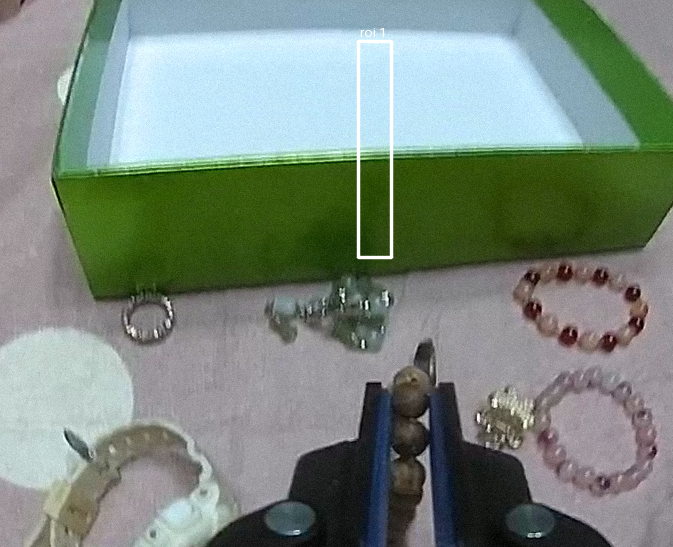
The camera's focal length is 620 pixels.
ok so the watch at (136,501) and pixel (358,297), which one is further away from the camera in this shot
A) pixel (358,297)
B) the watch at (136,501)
A
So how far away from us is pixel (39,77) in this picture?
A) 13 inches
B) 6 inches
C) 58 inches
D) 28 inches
A
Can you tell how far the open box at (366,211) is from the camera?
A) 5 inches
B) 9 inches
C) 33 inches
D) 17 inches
B
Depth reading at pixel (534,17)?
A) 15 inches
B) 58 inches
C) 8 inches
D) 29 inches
A
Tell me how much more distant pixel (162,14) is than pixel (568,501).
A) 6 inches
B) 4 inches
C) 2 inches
A
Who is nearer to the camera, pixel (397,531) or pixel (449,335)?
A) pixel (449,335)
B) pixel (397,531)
B
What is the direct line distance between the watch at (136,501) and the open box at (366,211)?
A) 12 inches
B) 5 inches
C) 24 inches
B
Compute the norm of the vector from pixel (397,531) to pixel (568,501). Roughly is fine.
3 inches
